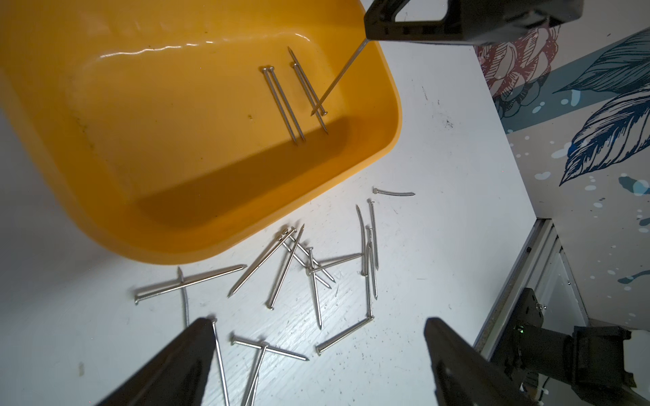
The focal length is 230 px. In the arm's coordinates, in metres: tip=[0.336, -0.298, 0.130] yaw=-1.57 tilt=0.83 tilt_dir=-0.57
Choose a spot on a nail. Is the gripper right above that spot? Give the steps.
Nail: at (235, 268)
Going straight down, the gripper lands at: (252, 287)
Error right in the image ≈ -0.015 m
Error up in the image ≈ 0.015 m
Image right, in the arm's axes = (cos(yaw), sin(yaw)) = (cos(-1.57), sin(-1.57)) = (0.001, -1.000)
Image up, in the arm's axes = (-sin(yaw), cos(yaw)) = (1.000, 0.001)
Move = error right × image right + error up × image up = -0.015 × (0.001, -1.000) + 0.015 × (1.000, 0.001) = (0.015, 0.015) m
New position = tip + move = (0.336, -0.298) + (0.015, 0.015) = (0.351, -0.283) m
Length of the move = √(0.015² + 0.015²) = 0.021 m
Lined up (within 0.02 m)? 0.021 ≥ 0.02, so no
